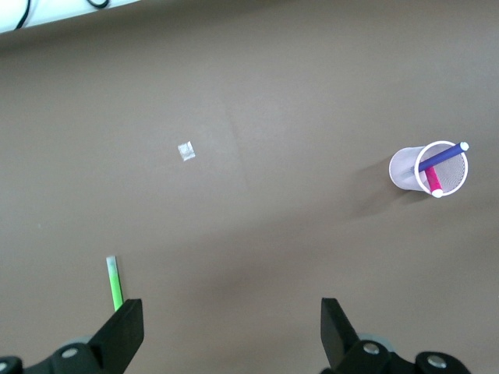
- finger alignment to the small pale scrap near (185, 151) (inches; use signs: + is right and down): (-4, -4)
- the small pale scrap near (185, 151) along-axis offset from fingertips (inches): 16
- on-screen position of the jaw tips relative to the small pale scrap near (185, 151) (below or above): below
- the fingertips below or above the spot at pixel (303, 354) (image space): above
